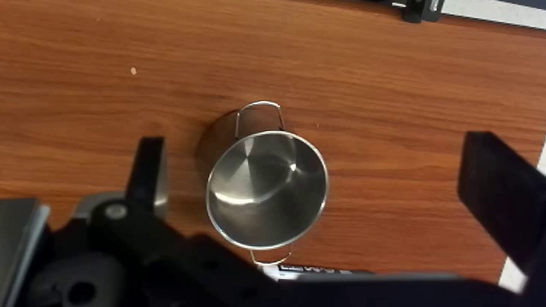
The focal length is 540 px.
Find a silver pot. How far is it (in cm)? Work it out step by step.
Location: (266, 191)
Endpoints: (211, 126), (304, 233)
Span in the image = sqrt((304 - 211)^2 + (233 - 126)^2) = 142 px
True span ≈ 11.5 cm
Distance from the camera = focal length * true span / span in the image = 540 * 11.5 / 142 = 43.7 cm
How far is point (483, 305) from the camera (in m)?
0.086
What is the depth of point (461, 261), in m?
0.560
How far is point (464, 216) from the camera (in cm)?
54.5
